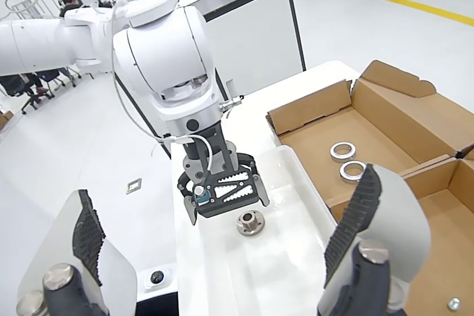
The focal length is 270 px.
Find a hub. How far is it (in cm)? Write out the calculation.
Position in the image: (250, 224)
Endpoints: (236, 226), (264, 220)
Size in pixels = sqrt((264 - 236)^2 + (226 - 220)^2) = 29 px
Physical size ≈ 5.6 cm
Distance from the camera = focal length * physical size / size in pixels = 270 * 5.6 / 29 = 52.1 cm
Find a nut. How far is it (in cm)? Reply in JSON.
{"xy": [453, 305], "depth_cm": 32.0}
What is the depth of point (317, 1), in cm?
328.4
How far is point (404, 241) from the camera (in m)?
0.08
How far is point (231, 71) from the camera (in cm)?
111.3
